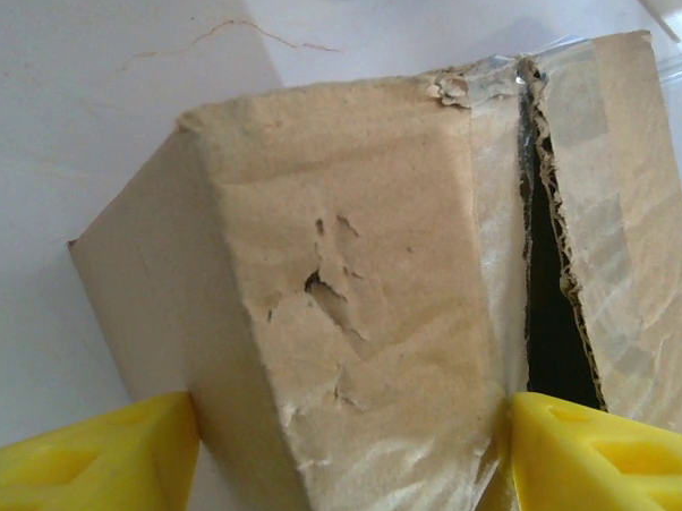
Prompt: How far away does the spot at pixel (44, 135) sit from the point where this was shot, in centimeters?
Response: 17.4 centimeters from the camera.

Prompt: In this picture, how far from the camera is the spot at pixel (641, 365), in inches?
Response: 4.0 inches.

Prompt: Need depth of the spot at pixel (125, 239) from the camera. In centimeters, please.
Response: 10.1 centimeters, roughly.

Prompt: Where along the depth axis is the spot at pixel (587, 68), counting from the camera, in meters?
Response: Depth: 0.096 meters.

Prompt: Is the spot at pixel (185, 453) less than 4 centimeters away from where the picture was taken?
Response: no

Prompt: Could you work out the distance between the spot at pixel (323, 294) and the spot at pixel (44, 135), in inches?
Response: Straight line: 6.6 inches.

